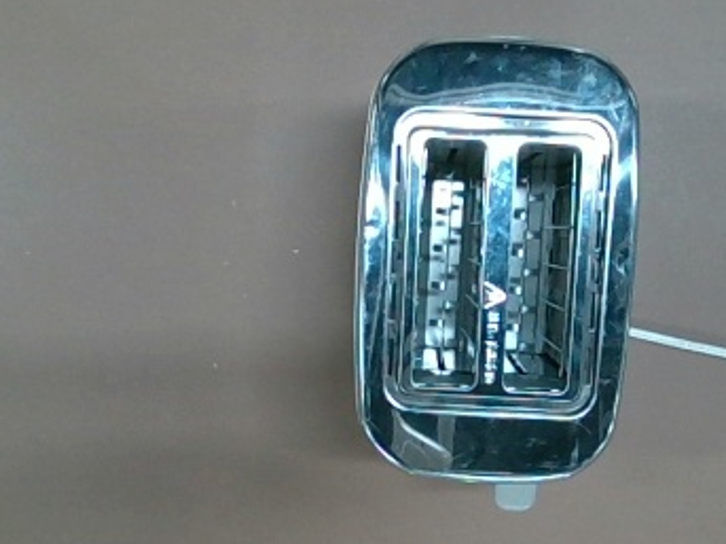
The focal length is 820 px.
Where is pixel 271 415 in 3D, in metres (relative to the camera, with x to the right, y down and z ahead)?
(-0.072, 0.115, 0.651)

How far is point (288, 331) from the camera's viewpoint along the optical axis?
2.123ft

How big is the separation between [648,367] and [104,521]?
1.486 ft

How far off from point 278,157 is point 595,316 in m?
0.292

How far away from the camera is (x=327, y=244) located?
0.642 m

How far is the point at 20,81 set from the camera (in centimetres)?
65.2

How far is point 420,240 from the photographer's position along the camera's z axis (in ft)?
1.513

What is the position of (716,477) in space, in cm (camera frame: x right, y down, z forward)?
(28.2, 16.4, 62.8)

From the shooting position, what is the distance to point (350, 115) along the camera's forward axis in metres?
0.636

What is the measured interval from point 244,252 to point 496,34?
25.5 cm

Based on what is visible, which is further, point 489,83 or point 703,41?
point 703,41

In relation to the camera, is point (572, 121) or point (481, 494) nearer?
point (572, 121)

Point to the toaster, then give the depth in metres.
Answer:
[498, 284], 0.460 metres

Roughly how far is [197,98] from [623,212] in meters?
0.347

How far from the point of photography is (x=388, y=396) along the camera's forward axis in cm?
46.0

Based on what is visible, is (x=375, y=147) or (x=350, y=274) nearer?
(x=375, y=147)

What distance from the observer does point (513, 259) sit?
0.467 metres

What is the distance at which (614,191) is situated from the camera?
1.469ft
